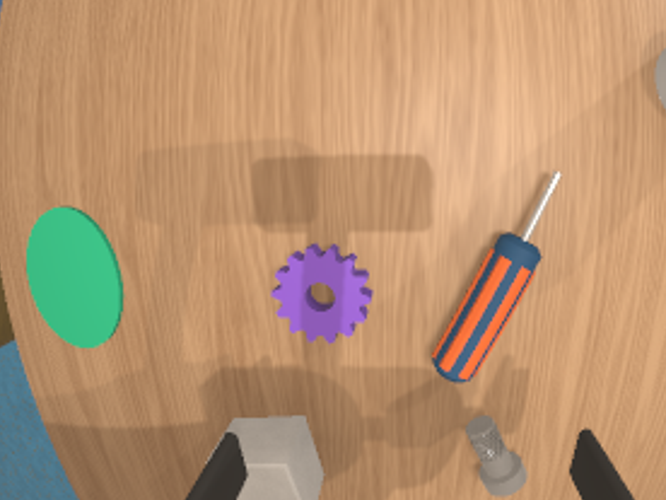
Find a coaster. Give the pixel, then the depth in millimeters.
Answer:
[76, 276], 218 millimeters

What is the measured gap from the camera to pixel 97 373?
235mm

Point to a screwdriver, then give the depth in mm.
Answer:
(491,300), 162 mm

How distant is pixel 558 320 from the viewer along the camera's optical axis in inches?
7.04

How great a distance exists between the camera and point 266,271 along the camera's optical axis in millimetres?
199

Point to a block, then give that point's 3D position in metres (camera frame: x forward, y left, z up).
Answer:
(276, 469), at (0.172, 0.029, -0.101)

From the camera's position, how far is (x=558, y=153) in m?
0.16

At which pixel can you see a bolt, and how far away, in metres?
[495, 457], 0.179 metres

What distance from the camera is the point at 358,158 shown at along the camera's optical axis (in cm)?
18.1

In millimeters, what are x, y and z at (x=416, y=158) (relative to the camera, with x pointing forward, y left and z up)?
(176, -36, 41)

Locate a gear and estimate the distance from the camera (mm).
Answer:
(314, 310), 186 mm

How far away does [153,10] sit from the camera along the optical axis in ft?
0.60

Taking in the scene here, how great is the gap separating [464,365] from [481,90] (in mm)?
123

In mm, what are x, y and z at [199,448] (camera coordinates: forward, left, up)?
(232, 89, -123)

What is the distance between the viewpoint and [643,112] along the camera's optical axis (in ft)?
0.49

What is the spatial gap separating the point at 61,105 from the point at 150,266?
0.381 feet

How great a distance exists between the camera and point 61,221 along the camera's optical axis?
0.697 feet

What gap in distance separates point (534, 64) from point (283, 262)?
15.0 cm
